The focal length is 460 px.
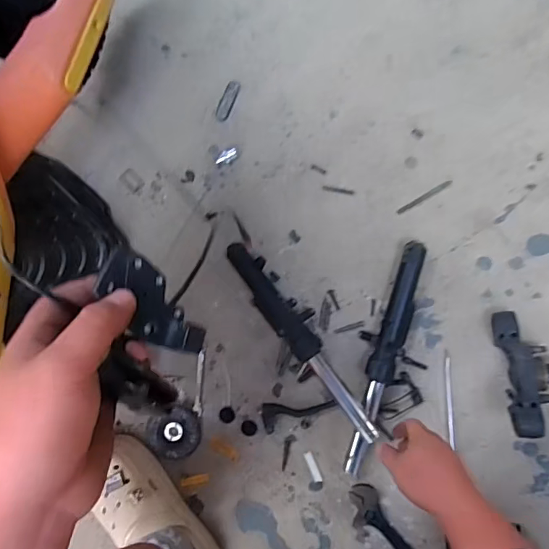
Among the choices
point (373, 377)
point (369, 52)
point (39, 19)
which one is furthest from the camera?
point (369, 52)

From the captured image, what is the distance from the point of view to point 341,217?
0.75 meters

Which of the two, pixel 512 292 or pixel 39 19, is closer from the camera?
pixel 39 19

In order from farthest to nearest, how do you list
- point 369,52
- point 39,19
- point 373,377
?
1. point 369,52
2. point 373,377
3. point 39,19

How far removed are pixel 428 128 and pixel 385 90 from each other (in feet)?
0.30

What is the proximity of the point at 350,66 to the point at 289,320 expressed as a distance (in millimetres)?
425

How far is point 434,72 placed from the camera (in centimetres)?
74.3

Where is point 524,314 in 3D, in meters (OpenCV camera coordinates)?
(0.375, 0.060, 0.699)

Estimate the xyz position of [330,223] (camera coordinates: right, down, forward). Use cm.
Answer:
(9.0, -8.2, 74.9)

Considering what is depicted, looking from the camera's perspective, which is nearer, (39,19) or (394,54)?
(39,19)

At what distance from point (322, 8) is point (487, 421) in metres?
0.71

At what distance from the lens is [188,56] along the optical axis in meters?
0.81

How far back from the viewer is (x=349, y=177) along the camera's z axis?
747 mm

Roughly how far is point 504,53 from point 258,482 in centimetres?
77.9

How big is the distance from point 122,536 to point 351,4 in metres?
0.90

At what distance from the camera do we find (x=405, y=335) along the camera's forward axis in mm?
703

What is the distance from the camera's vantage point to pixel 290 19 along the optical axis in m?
0.78

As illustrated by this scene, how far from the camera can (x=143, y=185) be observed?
0.79 m

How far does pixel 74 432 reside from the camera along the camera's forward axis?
238 millimetres

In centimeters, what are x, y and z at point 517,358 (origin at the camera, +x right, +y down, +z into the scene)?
(34.4, 11.9, 65.9)

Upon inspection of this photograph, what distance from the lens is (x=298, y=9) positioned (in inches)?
30.77

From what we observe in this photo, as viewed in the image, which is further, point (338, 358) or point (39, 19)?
point (338, 358)

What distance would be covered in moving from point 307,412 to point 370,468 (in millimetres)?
126
